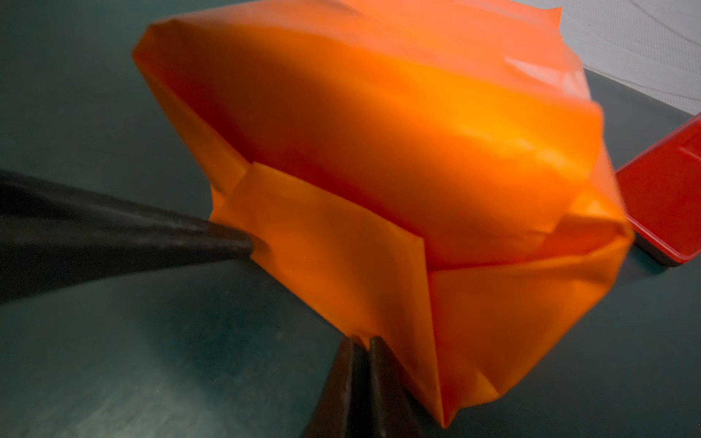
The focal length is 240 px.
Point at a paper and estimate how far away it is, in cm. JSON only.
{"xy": [379, 133], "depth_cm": 6.6}
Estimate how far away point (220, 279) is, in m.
0.110
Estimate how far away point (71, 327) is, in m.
0.092
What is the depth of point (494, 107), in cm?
6.1
